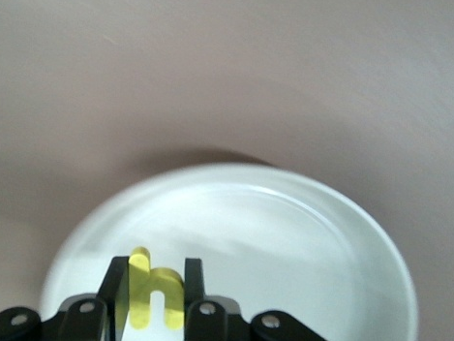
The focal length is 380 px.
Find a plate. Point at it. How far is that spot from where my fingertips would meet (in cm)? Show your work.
Where the fingertips would meet: pixel (158, 281), depth ≈ 16.4 cm
Plate: pixel (281, 240), depth ≈ 20.5 cm
Forward = object depth − fingertip depth = 20.5 − 16.4 = 4.1 cm
Right of the fingertips ≈ 6.4 cm
Down from the fingertips ≈ -0.7 cm
Total distance = √(forward² + right² + down²) = √(4.1² + 6.4² + (-0.7)²) = 7.6 cm
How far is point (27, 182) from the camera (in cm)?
20.6
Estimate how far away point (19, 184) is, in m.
0.206
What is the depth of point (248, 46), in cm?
18.6
